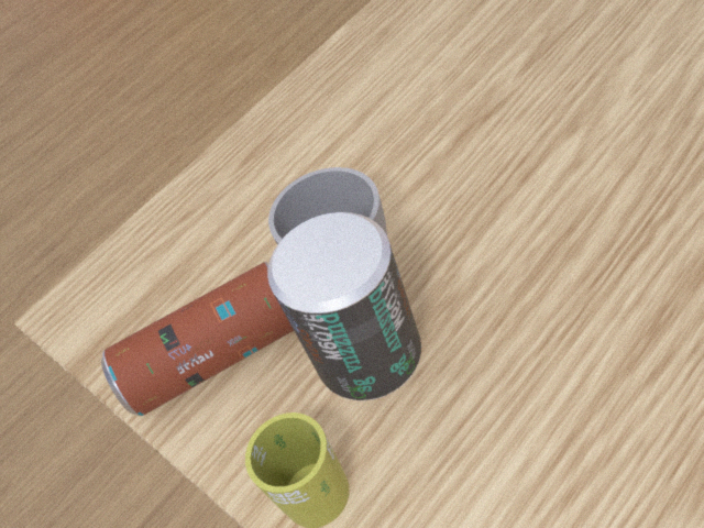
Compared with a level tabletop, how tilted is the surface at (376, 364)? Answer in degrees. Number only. 90
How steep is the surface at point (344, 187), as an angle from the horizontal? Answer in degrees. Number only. 87
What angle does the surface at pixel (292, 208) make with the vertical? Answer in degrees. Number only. 2
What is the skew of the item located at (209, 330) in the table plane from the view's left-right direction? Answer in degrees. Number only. 27
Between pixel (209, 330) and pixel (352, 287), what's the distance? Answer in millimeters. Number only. 133
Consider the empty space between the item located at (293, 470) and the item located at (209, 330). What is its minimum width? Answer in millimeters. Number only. 84
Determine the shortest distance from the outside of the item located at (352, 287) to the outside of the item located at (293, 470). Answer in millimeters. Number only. 40
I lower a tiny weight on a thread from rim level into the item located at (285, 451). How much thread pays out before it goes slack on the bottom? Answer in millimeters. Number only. 58
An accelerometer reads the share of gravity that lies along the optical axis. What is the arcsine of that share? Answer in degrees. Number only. 49
